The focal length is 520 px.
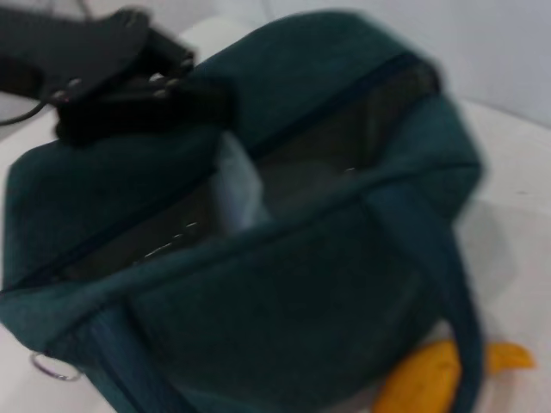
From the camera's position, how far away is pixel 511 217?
42.2cm

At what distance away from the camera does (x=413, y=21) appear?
497 millimetres

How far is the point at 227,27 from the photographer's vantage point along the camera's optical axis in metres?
0.739

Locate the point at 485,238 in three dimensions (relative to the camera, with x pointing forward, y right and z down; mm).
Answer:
(415, 161, 24)

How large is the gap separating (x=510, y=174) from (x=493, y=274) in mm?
106

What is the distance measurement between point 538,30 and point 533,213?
0.476 ft

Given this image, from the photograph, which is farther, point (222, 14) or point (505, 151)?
point (222, 14)

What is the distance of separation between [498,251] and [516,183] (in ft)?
0.244

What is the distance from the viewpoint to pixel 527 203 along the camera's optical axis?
1.403 feet

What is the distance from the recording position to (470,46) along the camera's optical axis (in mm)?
474

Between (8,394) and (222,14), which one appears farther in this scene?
(222,14)

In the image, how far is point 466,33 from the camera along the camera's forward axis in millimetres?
467

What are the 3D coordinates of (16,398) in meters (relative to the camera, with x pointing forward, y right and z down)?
(0.393, -0.198, 0.143)

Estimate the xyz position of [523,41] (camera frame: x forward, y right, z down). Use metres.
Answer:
(0.433, 0.199, -0.137)

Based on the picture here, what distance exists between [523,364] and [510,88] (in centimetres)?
25.7

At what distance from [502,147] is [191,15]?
1.683ft

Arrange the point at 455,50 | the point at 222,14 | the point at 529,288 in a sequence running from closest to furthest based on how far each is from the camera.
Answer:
the point at 529,288
the point at 455,50
the point at 222,14

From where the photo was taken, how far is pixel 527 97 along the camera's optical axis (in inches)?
18.54

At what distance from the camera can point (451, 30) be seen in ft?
1.559

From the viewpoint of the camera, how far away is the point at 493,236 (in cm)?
41.4

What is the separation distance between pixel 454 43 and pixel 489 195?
0.486 ft

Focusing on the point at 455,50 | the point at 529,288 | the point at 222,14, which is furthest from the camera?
the point at 222,14
